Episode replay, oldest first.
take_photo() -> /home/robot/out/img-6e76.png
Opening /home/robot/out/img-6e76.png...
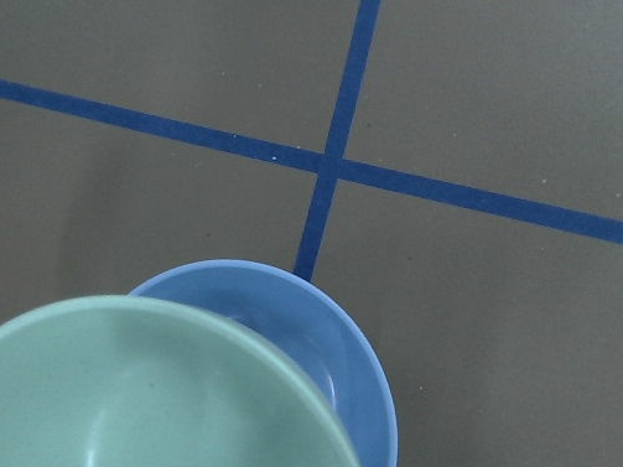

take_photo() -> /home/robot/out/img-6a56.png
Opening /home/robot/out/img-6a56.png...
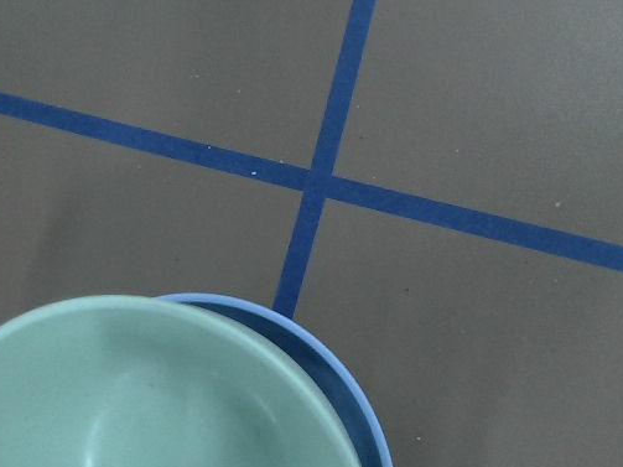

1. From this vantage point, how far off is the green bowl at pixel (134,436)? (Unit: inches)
around 7.8 inches
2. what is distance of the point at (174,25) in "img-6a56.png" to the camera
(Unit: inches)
around 10.5 inches
